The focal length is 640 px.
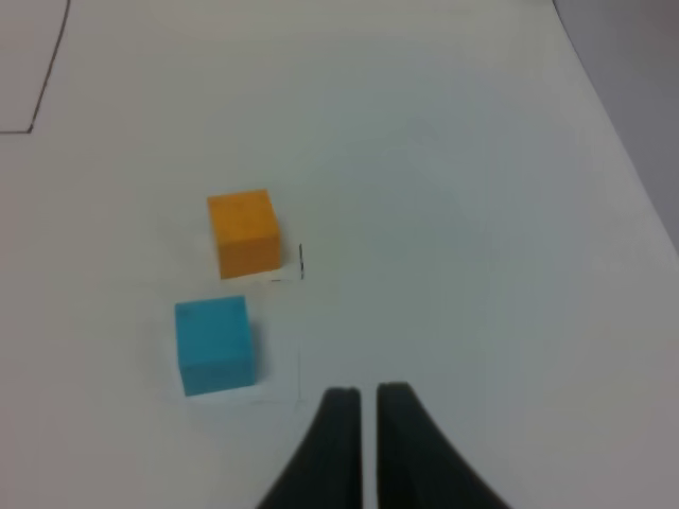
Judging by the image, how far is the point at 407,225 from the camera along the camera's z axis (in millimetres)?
468

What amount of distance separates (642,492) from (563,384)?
71 millimetres

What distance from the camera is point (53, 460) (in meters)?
0.346

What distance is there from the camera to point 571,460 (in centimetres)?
36.2

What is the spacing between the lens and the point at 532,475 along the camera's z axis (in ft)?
1.164

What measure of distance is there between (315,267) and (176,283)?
9.3 centimetres

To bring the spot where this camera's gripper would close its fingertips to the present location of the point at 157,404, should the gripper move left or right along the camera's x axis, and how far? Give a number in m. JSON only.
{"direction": "left", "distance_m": 0.108}

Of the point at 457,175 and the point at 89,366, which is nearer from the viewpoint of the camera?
the point at 89,366

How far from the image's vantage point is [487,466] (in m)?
0.357

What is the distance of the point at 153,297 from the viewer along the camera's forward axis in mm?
417

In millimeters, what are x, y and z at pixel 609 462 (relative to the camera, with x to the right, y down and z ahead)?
(153, 114, 362)

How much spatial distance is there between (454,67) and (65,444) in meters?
0.451

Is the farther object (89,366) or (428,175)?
(428,175)

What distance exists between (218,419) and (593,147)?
374 millimetres

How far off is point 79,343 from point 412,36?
422 millimetres

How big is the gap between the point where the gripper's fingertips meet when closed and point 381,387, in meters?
0.268

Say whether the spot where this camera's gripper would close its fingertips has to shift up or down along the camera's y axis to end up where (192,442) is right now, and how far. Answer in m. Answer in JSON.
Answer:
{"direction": "down", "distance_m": 0.072}

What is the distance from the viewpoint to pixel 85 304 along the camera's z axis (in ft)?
1.345

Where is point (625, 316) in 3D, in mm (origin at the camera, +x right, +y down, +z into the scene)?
(191, 38, 427)

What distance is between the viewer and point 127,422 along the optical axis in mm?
362

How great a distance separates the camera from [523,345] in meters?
0.408

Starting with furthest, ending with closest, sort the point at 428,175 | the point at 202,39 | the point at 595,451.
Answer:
the point at 202,39 → the point at 428,175 → the point at 595,451

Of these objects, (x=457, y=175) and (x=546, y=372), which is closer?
(x=546, y=372)

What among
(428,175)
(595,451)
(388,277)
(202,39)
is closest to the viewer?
(595,451)

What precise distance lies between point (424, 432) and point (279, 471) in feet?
0.892

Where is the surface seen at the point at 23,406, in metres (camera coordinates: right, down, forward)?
(-0.177, 0.084, 0.365)

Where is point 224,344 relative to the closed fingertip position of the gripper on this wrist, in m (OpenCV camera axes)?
(-0.068, 0.017, 0.239)
